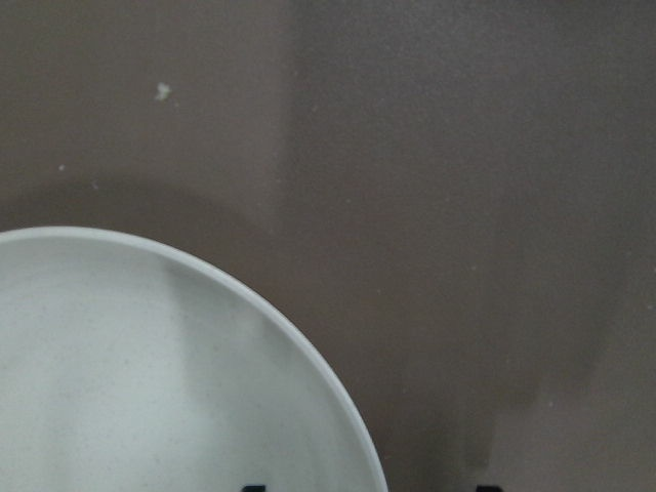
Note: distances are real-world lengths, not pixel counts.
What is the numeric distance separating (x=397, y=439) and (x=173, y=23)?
16.0cm

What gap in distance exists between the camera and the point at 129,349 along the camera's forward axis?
167 millimetres

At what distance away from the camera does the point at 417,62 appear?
14.9 centimetres

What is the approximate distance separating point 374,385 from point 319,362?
0.101ft

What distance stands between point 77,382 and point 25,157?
83 millimetres

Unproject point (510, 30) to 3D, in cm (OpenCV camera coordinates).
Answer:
(5.6, -6.6, 14.5)

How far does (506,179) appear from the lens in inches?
5.94

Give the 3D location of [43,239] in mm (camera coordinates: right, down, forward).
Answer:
(-87, -2, 143)

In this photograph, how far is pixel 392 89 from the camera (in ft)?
0.50

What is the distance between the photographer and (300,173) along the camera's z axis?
0.16 m

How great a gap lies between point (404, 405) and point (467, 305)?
4.1 cm

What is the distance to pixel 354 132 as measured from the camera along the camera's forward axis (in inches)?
6.07

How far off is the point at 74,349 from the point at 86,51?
10.4 centimetres

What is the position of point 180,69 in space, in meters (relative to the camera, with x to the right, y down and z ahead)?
(-0.049, -0.058, 0.158)

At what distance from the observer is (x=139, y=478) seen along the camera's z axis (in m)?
0.17

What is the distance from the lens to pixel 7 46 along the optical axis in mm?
163

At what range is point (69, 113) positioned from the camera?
16.3cm

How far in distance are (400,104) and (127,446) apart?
0.15 meters
